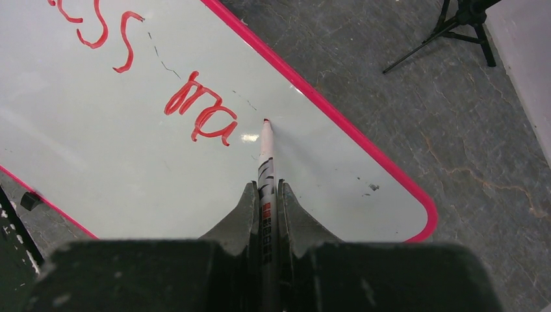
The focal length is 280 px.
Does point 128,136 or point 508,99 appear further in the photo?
point 508,99

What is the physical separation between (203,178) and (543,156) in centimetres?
54.1

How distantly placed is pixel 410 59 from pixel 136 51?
1.241 feet

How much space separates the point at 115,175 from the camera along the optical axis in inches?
10.00

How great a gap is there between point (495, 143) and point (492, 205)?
0.314 feet

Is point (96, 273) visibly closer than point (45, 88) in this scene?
Yes

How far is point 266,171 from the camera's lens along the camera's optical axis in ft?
0.480

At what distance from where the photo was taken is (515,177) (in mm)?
441

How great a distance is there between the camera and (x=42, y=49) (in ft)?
0.684

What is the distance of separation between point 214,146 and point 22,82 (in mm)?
175

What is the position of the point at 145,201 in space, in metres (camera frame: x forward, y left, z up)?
(0.259, 0.119, -0.041)

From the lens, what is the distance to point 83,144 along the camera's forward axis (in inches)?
9.73

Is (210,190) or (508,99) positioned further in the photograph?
(508,99)

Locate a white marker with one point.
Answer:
(266,156)

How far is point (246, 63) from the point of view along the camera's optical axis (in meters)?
0.171

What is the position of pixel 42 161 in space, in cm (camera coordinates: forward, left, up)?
(27.7, 23.1, -0.4)

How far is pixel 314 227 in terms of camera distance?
85mm

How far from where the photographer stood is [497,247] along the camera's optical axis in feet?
1.428
